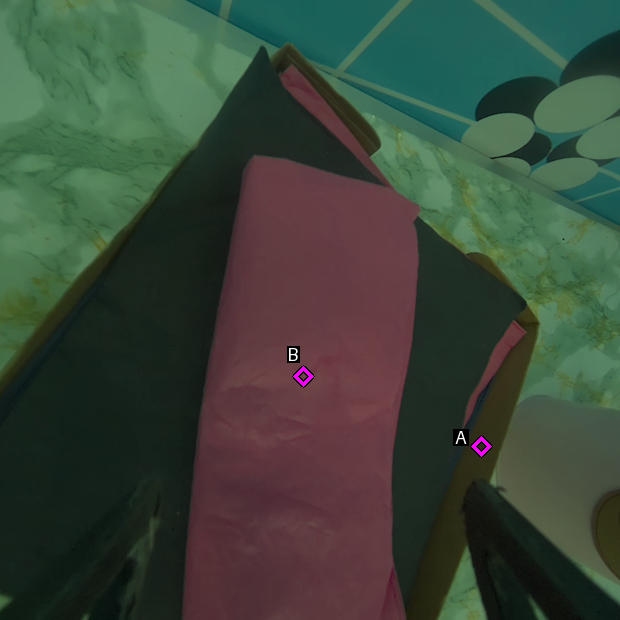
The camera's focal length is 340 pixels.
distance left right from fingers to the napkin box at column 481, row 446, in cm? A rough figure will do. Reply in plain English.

For the fingers to line up with the napkin box at column 481, row 446, the hand should shift 10 centimetres right.

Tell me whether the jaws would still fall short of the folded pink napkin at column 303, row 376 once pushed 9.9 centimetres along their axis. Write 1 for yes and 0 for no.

0

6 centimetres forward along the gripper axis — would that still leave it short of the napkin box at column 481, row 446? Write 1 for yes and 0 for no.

1

